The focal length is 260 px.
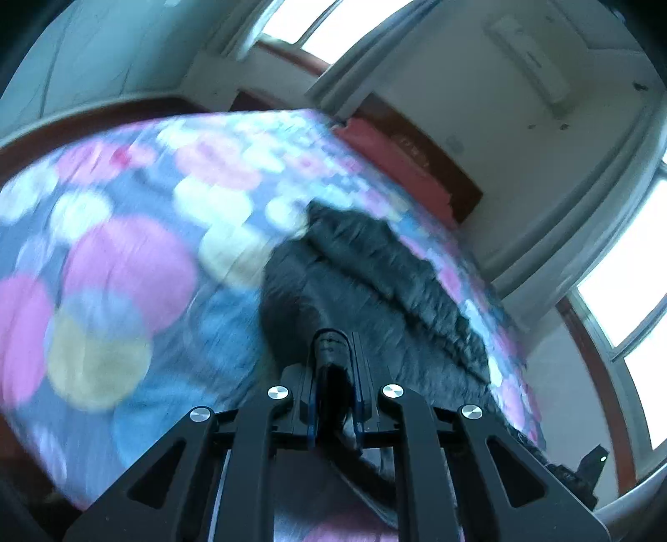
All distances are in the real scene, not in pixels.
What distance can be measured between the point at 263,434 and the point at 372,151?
1.652 meters

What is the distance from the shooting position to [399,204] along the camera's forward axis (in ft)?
3.523

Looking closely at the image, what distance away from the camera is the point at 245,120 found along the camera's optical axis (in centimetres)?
65.1

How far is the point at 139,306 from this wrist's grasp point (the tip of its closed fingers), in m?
0.194

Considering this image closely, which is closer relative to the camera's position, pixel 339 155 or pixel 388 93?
pixel 339 155

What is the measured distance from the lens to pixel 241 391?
207 mm

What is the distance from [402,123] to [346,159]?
102.6cm

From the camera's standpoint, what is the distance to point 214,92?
5.550 feet

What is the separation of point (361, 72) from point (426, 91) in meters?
0.556

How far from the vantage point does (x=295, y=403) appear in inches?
3.02

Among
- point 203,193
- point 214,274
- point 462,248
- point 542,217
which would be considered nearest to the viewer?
point 214,274

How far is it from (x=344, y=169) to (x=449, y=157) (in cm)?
136.8

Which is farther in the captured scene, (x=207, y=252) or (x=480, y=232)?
(x=480, y=232)

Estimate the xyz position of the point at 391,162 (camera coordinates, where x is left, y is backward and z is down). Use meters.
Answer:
(-0.354, -1.491, -0.741)

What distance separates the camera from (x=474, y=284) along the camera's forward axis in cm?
107.4

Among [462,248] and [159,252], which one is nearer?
[159,252]

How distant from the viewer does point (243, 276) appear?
29.8 centimetres

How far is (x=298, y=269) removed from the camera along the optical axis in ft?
1.067

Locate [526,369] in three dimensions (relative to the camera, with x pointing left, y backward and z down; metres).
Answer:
(-0.823, -0.823, 0.392)

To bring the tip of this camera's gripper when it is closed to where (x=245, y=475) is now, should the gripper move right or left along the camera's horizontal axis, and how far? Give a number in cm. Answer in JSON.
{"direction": "left", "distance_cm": 2.1}

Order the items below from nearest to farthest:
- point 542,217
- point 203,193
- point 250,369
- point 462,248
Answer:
1. point 250,369
2. point 203,193
3. point 542,217
4. point 462,248

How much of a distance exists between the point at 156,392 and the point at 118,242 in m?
0.168

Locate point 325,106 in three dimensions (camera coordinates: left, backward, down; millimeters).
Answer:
(77, -1590, -1281)

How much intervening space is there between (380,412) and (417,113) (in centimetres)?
219.0

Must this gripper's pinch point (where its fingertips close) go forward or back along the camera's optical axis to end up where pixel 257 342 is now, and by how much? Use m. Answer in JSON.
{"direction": "forward", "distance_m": 0.122}

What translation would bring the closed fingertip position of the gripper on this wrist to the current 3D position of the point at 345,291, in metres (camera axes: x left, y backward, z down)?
(-0.014, -0.227, -0.016)

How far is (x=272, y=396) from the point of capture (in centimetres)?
7.6
